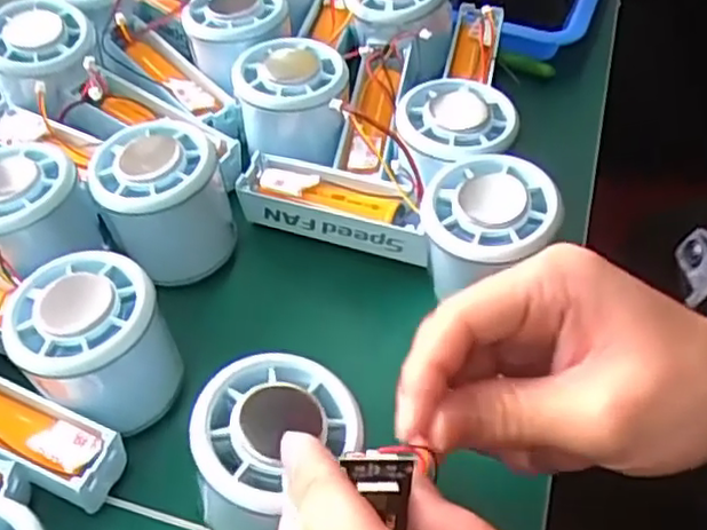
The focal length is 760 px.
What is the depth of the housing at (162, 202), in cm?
35.9
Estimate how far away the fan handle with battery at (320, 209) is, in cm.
36.8
